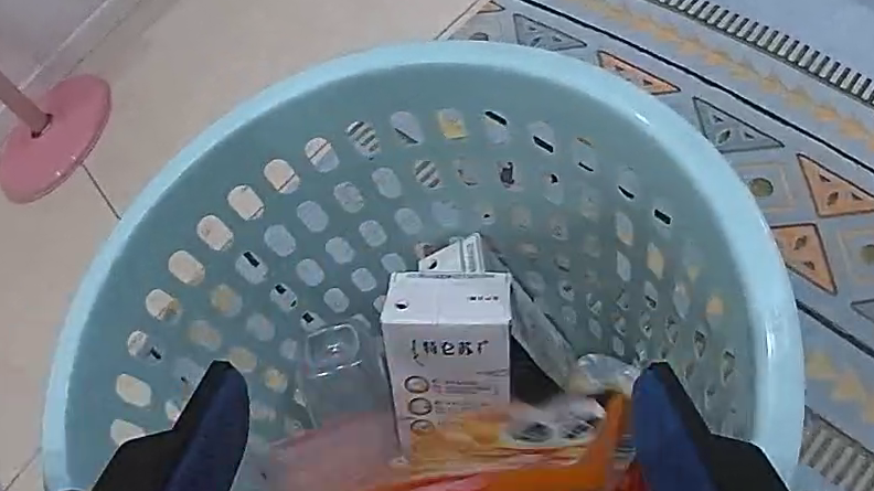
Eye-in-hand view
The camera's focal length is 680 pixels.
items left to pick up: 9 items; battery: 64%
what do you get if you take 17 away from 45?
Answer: 45 minus 17 is 28.
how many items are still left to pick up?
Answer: there are 9 items left to pick up.
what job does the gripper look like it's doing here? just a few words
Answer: dropping packaging into a bin
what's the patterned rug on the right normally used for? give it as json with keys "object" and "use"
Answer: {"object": "patterned rug", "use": "covering the floor"}
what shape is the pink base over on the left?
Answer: it's round, like a flat disc.
Quick check: the white carton located at (449, 366) wider than 20 millimetres?
Answer: Yes.
